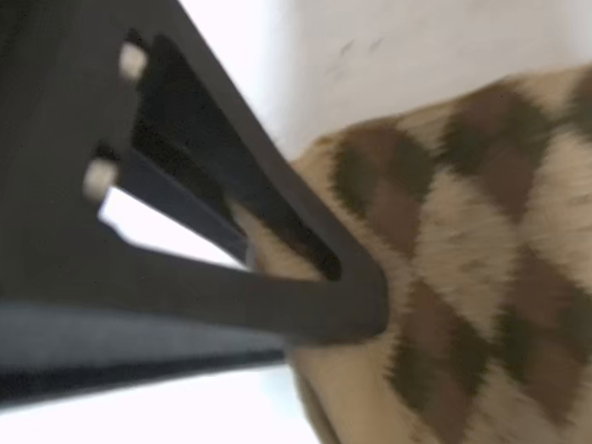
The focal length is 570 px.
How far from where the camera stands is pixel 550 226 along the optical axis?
0.120 metres

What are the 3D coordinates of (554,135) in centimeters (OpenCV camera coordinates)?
(5.9, -1.9, 12.4)

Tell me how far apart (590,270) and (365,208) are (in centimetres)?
5.7

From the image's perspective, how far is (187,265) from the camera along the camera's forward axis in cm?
8.8

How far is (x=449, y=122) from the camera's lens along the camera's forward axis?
141 millimetres

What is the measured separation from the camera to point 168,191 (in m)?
0.126

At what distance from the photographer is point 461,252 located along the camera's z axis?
13.0 centimetres

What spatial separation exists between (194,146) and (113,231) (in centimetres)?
4.1

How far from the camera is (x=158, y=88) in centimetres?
11.3

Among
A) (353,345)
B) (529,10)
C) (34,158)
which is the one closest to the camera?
(34,158)

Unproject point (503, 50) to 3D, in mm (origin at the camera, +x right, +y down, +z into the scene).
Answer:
(55, -41, 147)

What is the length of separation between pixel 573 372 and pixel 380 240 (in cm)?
5.5

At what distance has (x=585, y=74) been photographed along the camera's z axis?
126 mm

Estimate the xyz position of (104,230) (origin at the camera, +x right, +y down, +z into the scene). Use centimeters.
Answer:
(-2.3, 0.2, 7.9)

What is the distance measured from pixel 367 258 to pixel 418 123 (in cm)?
4.0

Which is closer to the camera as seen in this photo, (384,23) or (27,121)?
(27,121)

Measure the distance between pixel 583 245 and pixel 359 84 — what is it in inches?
3.14

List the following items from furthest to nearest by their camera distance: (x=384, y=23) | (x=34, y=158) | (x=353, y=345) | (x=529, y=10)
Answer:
(x=384, y=23)
(x=529, y=10)
(x=353, y=345)
(x=34, y=158)

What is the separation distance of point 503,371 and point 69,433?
144 mm

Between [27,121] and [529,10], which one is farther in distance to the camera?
[529,10]

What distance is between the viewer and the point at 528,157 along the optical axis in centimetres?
12.6

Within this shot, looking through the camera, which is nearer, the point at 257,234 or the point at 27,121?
the point at 27,121

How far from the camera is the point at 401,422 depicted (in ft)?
0.411
